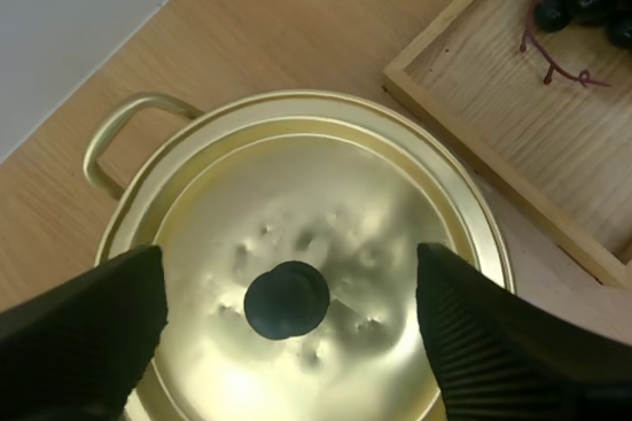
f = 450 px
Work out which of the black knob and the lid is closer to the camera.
The black knob.
